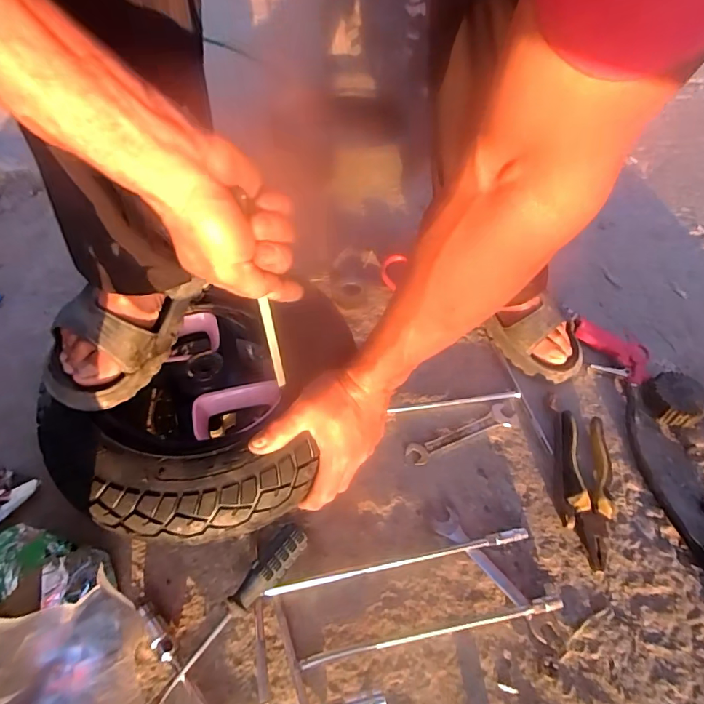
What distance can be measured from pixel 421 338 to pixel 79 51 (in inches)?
11.09

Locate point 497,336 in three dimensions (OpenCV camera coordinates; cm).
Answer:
(21.1, -2.3, 68.7)

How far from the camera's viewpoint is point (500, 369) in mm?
671

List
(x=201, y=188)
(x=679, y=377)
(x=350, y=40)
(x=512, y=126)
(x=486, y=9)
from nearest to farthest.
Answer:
(x=512, y=126)
(x=201, y=188)
(x=486, y=9)
(x=679, y=377)
(x=350, y=40)

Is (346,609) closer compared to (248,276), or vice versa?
(248,276)

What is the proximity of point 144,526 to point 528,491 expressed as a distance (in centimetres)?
41.9

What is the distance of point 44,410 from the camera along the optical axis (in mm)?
491

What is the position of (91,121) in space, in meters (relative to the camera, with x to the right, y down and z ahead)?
(-0.144, -0.128, 0.263)

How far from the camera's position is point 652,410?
0.647 metres

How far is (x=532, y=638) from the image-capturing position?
46.3 cm

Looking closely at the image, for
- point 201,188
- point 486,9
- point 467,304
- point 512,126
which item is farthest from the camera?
point 486,9

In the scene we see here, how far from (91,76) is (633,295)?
2.721 ft

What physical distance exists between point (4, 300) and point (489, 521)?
747 millimetres

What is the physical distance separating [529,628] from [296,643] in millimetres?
228

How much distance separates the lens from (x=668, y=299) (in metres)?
0.811

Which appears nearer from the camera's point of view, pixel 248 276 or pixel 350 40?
pixel 248 276

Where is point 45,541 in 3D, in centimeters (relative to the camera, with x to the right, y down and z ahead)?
(-30.6, 18.9, 47.4)

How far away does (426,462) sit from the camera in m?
0.575

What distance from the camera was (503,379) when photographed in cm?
66.3

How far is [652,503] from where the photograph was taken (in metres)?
0.563

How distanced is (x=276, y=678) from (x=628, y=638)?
346 mm

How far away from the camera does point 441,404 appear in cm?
63.3

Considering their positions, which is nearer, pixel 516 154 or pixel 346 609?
pixel 516 154
